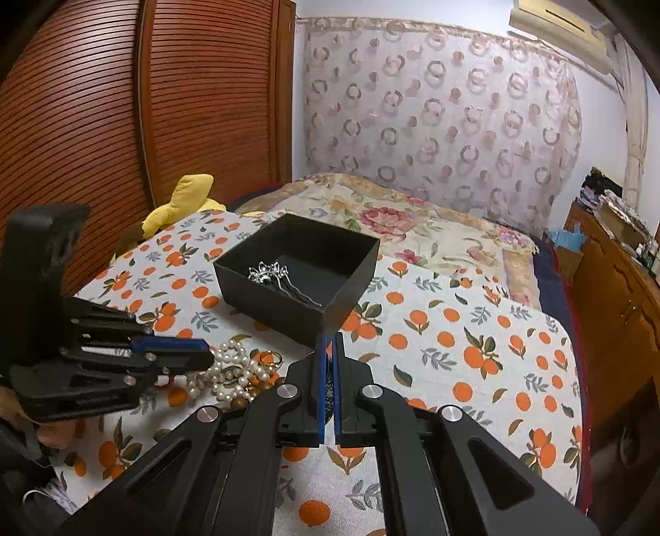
### From this vantage point, how far off is point x=334, y=215? A rough figure will do.
1072 mm

### How far away does point x=333, y=102 sit from the point where this was shot? A rough figure will do.
1753 mm

### Please estimate how far point x=333, y=102 lies from point x=343, y=149. A rough figure will do.
436 mm

### Depth of point x=343, y=149 minus depth of point x=156, y=162? A rough figure will do.
1314 mm

### Depth difference? point x=400, y=188 vs. point x=302, y=226. A rough figure will do.
1647 mm

### Estimate the true distance between point x=191, y=179 and point x=334, y=215. A rough figure will do.
645 mm

### So how far away from us is point x=191, y=179 in this picture? A rough figure will do.
549 mm

